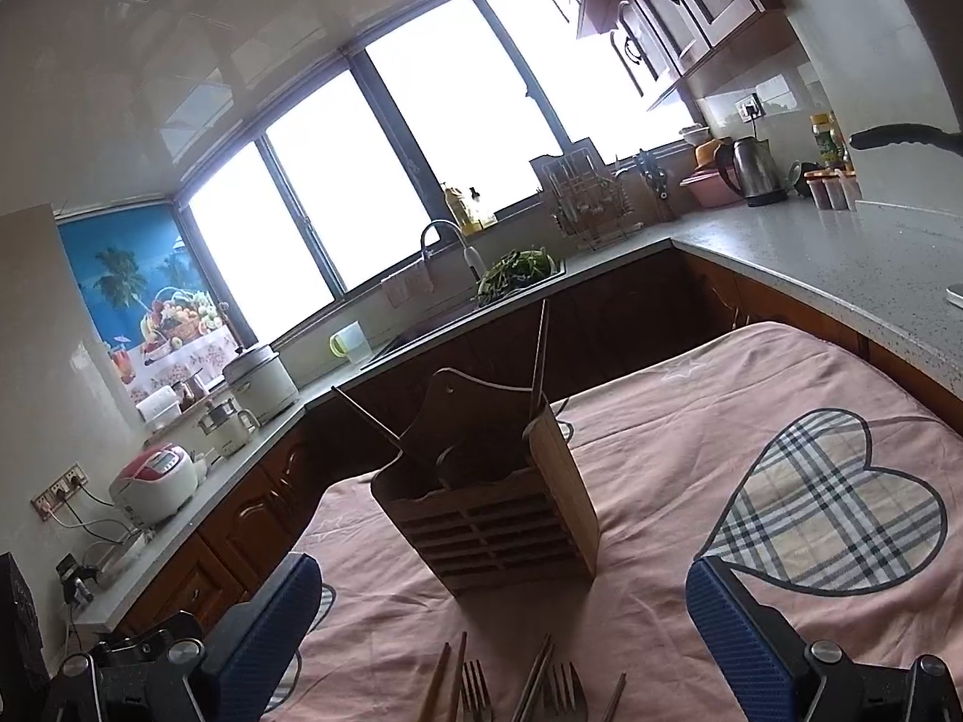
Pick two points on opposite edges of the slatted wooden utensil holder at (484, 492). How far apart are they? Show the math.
Real span ≈ 18.6 cm
Edge pixels: (451, 369), (503, 584)
Apparent span = sqrt((503 - 451)^2 + (584 - 369)^2) = 221 px
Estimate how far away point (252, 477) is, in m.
1.267
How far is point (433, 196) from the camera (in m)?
1.881
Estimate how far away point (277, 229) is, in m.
2.022
